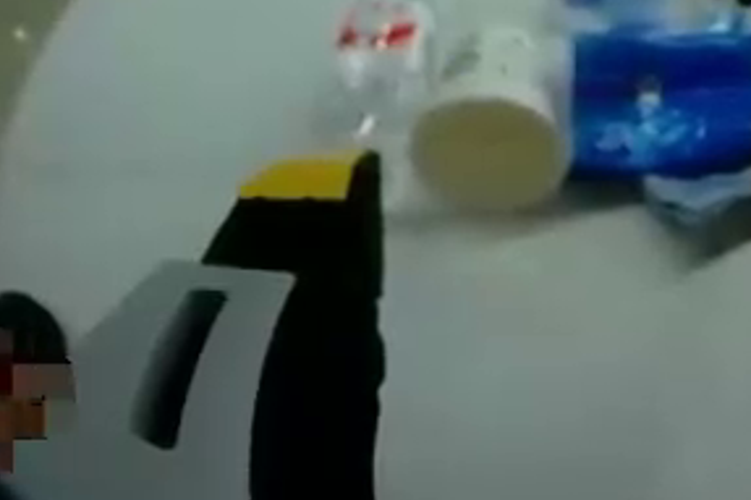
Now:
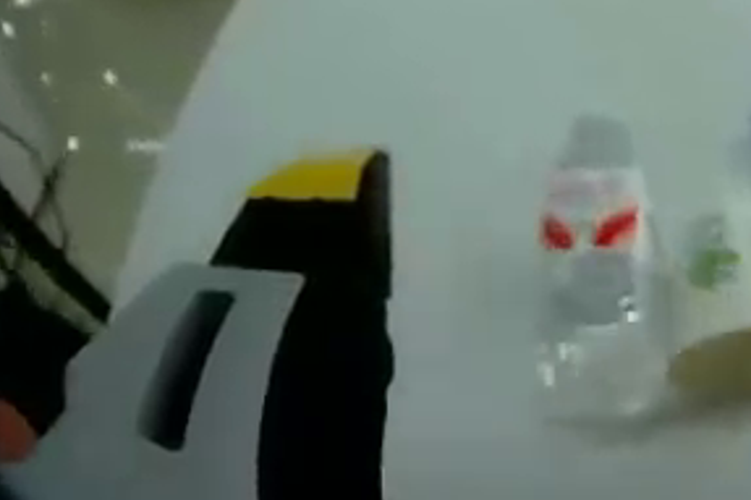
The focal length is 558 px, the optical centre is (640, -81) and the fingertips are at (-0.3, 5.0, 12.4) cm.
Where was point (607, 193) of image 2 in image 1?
[395, 11]
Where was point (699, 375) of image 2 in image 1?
[440, 163]
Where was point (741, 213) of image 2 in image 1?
[495, 33]
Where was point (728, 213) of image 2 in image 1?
[484, 31]
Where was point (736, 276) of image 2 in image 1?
[474, 69]
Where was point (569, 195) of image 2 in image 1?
[366, 11]
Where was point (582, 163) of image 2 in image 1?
out of view
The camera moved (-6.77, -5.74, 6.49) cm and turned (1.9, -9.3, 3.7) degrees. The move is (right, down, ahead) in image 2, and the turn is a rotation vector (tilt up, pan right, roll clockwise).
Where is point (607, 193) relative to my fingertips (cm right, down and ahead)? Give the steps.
Same point in image 1: (395, 11)
Lens distortion: too large to triangulate
Estimated depth: about 23.1 cm
Right of the camera: about -1.5 cm
Down from the camera: about 12.4 cm
From the fingertips = (right, down, depth) - fingertips = (-1.5, 12.4, 23.1) - (-0.3, 5.0, 12.4) = (-1.2, 7.4, 10.7) cm
Between the fingers? no
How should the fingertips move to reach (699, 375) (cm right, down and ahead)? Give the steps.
Same point in image 1: (440, 163)
Lens distortion: too large to triangulate
Estimated depth: about 16.2 cm
Right of the camera: about 2.3 cm
Down from the camera: about 17.8 cm
From the fingertips = (right, down, depth) - fingertips = (2.3, 17.8, 16.2) - (-0.3, 5.0, 12.4) = (2.6, 12.8, 3.8) cm
Between the fingers? no
